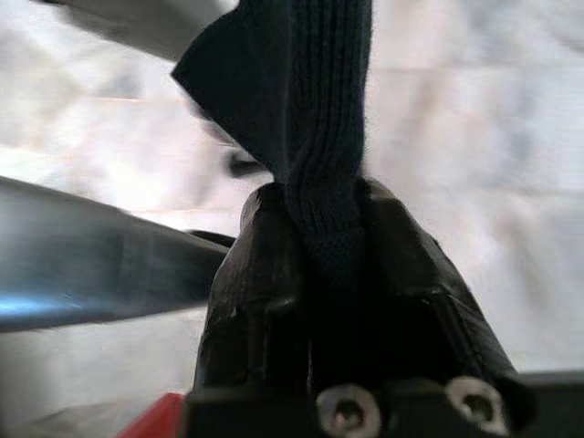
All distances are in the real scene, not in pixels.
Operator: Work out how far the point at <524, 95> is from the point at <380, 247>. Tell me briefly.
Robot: It's about 90.1 cm.
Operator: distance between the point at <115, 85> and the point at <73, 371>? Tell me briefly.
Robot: That's roughly 67.1 cm.
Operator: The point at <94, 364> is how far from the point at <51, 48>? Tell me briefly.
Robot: It's about 78.3 cm.
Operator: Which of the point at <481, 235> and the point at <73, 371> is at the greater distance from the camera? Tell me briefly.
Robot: That's the point at <73, 371>.
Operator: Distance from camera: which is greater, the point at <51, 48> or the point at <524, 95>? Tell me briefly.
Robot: The point at <51, 48>, it's more distant.
